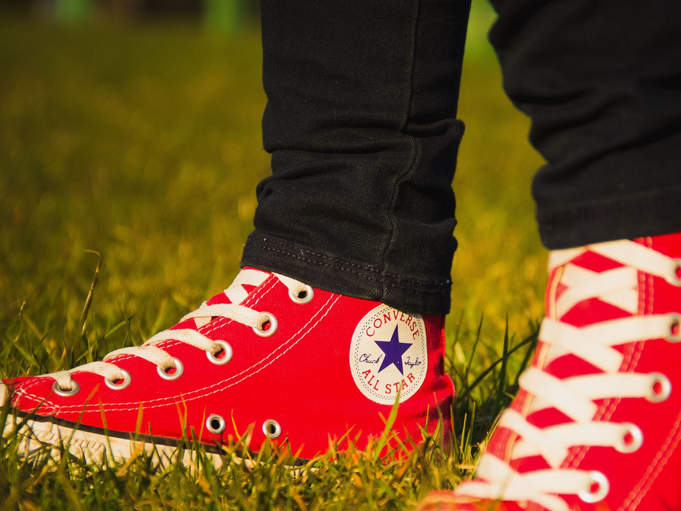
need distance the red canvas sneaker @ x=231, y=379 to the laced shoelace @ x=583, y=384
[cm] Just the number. 18.7
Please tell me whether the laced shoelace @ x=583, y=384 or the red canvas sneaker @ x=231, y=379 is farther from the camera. red canvas sneaker
